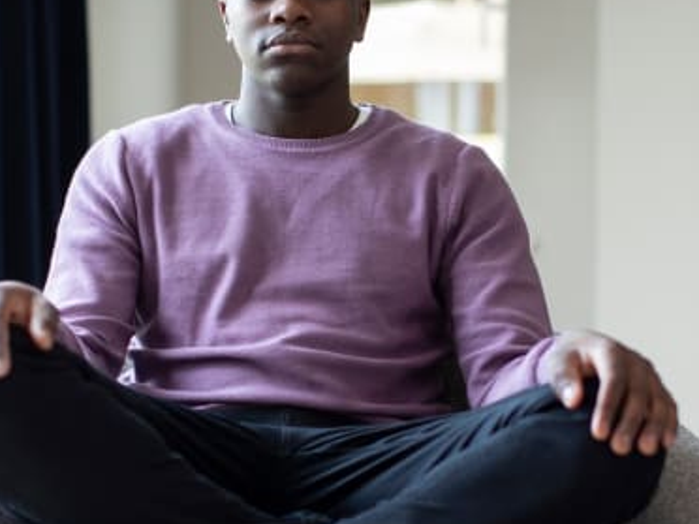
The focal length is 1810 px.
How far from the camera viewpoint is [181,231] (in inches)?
84.1

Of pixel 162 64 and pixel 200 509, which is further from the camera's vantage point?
pixel 162 64

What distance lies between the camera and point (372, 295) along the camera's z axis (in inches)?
82.1

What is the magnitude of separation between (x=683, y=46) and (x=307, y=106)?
2131mm

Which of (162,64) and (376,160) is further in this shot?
(162,64)

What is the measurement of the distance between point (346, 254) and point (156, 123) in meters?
0.32

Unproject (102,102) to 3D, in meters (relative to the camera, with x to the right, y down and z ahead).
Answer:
(-0.57, -0.37, 4.19)

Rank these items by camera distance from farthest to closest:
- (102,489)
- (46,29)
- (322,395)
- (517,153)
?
1. (517,153)
2. (46,29)
3. (322,395)
4. (102,489)

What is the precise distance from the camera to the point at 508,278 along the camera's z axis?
6.89 feet

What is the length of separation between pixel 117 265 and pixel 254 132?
0.83 feet

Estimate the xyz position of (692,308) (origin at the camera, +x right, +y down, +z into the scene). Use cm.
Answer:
(80, 11, 418)

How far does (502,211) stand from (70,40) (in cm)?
188

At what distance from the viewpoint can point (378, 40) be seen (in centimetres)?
456

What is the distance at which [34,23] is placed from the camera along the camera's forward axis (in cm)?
356

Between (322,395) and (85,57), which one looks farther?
(85,57)

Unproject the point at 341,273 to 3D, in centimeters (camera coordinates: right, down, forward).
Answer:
(-1, 1, 209)

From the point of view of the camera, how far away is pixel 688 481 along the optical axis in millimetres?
1770

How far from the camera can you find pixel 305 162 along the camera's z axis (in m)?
2.17

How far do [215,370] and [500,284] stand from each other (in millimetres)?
343

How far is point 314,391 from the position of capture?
2.03m

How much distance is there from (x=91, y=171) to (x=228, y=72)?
241 centimetres

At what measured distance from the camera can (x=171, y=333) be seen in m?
2.12

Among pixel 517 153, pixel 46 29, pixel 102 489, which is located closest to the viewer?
pixel 102 489
